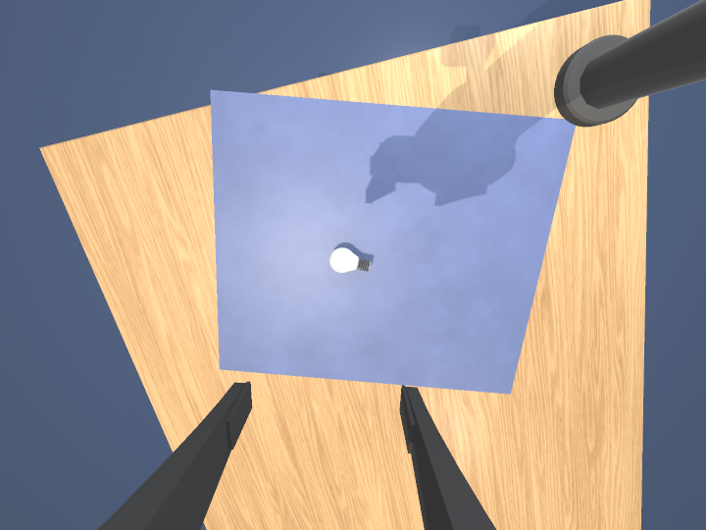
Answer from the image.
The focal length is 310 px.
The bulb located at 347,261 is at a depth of 39.3cm.
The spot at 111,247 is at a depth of 42.9cm.
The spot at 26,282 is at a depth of 110.5cm.
